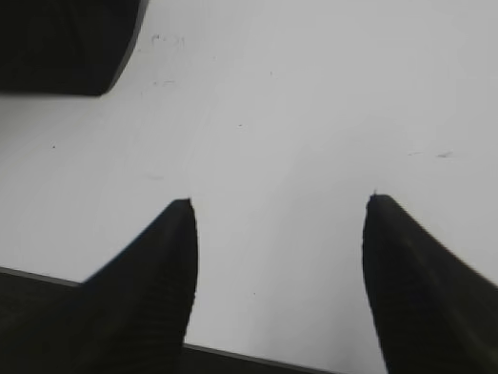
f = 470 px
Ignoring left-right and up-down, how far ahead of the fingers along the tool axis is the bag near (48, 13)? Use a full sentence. In the gripper's forward direction, the gap from the tips to the bag near (48, 13) measures 221 millimetres.
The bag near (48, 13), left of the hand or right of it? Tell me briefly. The bag near (48, 13) is positioned to the gripper's left.
